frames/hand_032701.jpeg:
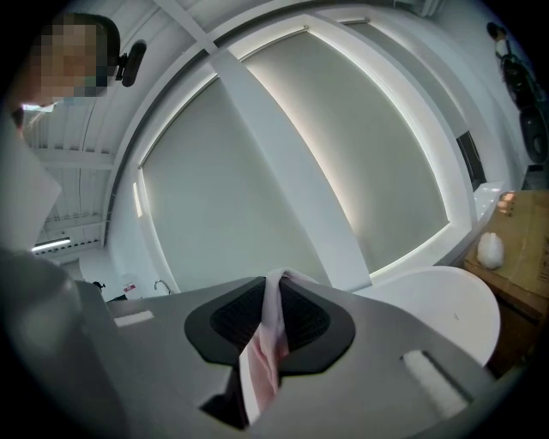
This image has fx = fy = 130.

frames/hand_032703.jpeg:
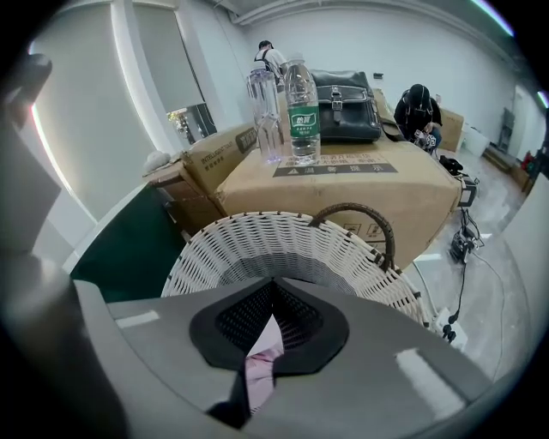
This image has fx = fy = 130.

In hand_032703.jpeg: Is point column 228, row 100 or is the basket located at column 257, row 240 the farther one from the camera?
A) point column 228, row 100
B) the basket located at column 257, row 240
A
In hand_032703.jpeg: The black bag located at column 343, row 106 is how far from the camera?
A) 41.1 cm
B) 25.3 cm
B
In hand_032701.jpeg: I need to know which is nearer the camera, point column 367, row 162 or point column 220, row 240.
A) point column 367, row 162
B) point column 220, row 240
A
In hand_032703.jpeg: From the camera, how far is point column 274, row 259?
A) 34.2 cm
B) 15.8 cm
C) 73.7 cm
A
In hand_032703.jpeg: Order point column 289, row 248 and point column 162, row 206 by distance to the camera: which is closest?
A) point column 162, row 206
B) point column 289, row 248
B
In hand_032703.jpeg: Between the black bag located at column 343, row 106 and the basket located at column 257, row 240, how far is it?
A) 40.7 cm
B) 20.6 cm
A
